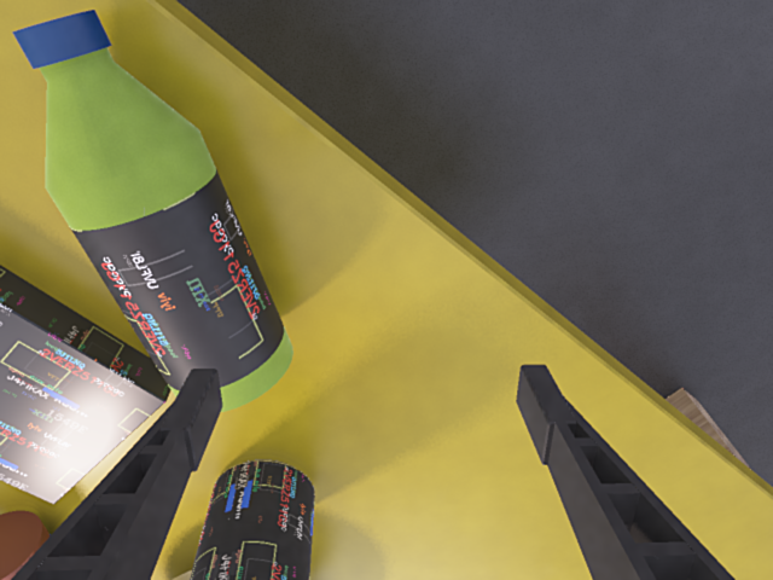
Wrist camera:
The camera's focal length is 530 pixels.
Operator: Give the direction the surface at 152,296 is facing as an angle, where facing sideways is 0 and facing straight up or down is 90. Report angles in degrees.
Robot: About 86 degrees
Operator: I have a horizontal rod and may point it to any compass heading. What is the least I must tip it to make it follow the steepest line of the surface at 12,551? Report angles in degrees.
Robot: About 90 degrees
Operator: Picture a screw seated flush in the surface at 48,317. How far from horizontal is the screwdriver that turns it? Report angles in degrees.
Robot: About 0 degrees
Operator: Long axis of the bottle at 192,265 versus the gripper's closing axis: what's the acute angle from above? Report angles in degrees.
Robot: About 76 degrees
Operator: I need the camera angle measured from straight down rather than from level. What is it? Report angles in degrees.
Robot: About 32 degrees
